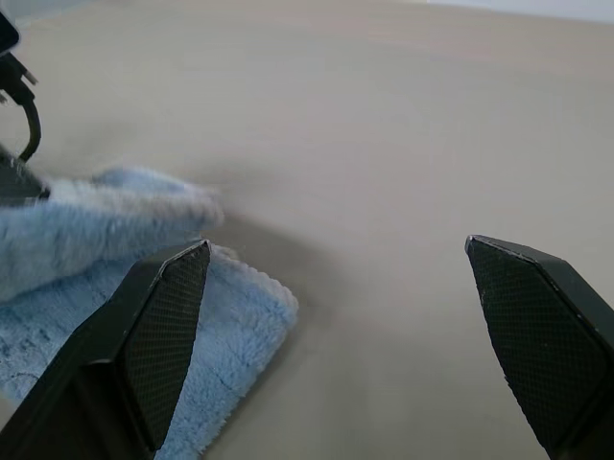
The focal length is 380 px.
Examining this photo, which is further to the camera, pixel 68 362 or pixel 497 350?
pixel 497 350

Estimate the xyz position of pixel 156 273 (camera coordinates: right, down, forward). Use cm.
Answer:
(-2.8, 0.9, 7.4)

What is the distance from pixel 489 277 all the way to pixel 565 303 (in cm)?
2.5

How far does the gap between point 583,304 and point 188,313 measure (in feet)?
0.26

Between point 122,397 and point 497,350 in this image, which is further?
point 497,350

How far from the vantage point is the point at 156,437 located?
0.07 meters

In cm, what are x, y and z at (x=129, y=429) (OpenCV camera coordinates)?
(-2.9, 3.4, 6.4)

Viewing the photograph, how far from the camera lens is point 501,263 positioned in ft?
0.28

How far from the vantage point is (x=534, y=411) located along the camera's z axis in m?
0.07

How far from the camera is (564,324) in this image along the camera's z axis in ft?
0.22

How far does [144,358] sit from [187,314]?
0.02 meters

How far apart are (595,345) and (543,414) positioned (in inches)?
0.79

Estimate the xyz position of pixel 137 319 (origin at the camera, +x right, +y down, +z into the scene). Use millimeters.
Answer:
(-28, 15, 64)

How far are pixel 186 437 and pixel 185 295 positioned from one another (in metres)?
0.09

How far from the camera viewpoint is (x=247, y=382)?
16.2 centimetres

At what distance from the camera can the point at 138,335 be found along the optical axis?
0.06 m

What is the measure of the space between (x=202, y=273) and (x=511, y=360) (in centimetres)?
7.6

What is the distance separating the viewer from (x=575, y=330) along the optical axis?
6.4cm

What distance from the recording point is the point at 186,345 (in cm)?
8.5

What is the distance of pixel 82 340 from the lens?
2.37 inches
